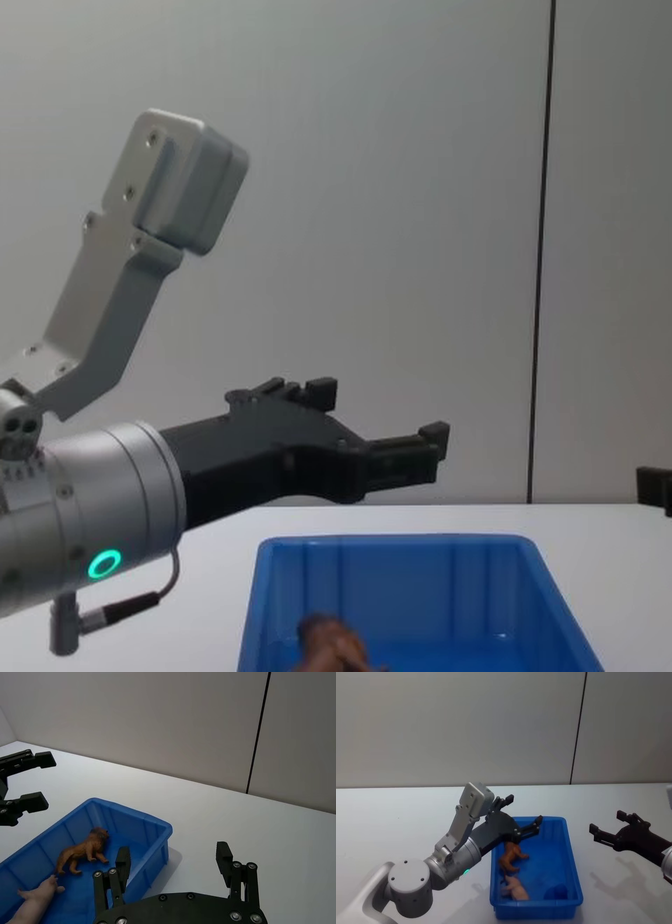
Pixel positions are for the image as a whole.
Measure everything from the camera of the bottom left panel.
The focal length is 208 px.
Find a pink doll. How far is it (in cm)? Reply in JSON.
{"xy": [34, 895], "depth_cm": 27.7}
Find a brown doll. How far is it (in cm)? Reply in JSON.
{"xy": [81, 851], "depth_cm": 33.4}
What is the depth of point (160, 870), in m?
0.331
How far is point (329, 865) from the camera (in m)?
0.314
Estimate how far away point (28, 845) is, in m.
0.300
